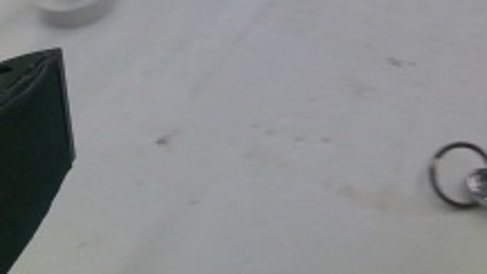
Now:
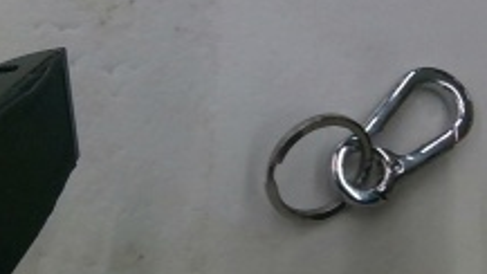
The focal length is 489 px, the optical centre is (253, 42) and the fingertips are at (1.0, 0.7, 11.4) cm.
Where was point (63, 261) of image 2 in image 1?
[312, 183]
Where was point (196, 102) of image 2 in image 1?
[398, 138]
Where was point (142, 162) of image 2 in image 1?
[362, 155]
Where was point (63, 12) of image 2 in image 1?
[337, 84]
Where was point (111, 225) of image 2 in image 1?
[339, 176]
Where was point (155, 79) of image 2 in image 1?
[378, 123]
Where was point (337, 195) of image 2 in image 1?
[471, 199]
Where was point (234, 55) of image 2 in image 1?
[424, 122]
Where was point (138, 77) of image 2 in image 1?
[370, 120]
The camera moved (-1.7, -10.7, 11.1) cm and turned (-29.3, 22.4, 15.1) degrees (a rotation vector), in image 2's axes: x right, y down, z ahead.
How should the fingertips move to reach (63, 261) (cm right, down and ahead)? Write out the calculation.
Match in image 1: (312, 183)
Lens distortion: small
Without the rotation = (312, 183) rotated by (29.3, -22.4, -15.1) degrees = (117, -67)
Disparity in y = -67 - 261 = -328 px
Pixels from centre = -67 - 42 = -109 px
Depth = (focal length × move down - pixels from centre × move ahead) / disparity = (489 × (-10.7) - (-109) × 11.1) / (-328) = (-5232.3 - (-1209.9)) / (-328) = -4022.4 / (-328) = 12.3 cm
Right of the camera = (x - centre x) × depth / focal length = (63 - 253) × 12.3 / 489 = -4.8 cm
Down from the camera = (y - centre y) × depth / focal length = (261 - 42) × 12.3 / 489 = 5.5 cm
From the fingertips = (right, down, depth) - fingertips = (-4.8, 5.5, 12.3) - (1.0, 0.7, 11.4) = (-5.8, 4.8, 0.9) cm
If I closed now, would that point be between the fingertips? no
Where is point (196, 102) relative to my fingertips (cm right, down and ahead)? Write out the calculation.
Match in image 1: (398, 138)
Lens distortion: small
Without the rotation = (398, 138) rotated by (29.3, -22.4, -15.1) degrees = (188, -134)
Disparity in y = -134 - 102 = -236 px
Pixels from centre = -134 - 42 = -176 px
Depth = (focal length × move down - pixels from centre × move ahead) / disparity = (489 × (-10.7) - (-176) × 11.1) / (-236) = (-5232.3 - (-1953.6)) / (-236) = -3278.7 / (-236) = 13.9 cm
Right of the camera = (x - centre x) × depth / focal length = (196 - 253) × 13.9 / 489 = -1.6 cm
Down from the camera = (y - centre y) × depth / focal length = (102 - 42) × 13.9 / 489 = 1.7 cm
From the fingertips = (right, down, depth) - fingertips = (-1.6, 1.7, 13.9) - (1.0, 0.7, 11.4) = (-2.6, 1.0, 2.5) cm
If I closed now, would that point be between the fingertips? no
